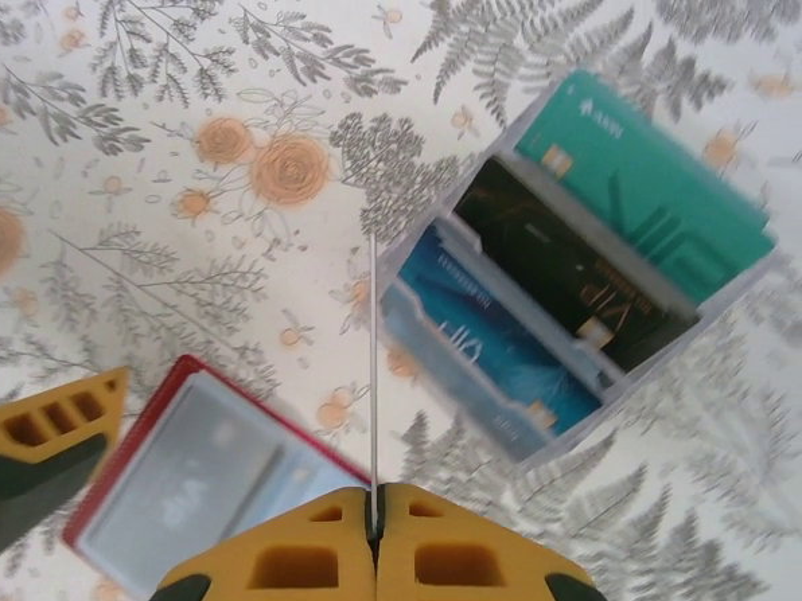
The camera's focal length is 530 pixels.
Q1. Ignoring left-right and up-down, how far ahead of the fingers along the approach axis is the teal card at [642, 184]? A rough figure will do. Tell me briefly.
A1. 12 centimetres in the pointing direction.

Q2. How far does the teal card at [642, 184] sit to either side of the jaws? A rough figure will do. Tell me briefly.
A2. About 10 centimetres to the right, I think.

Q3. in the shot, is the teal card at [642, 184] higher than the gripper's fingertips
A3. Yes.

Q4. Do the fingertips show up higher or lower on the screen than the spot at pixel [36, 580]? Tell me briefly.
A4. In the image, the fingertips appear higher than the spot at pixel [36, 580].

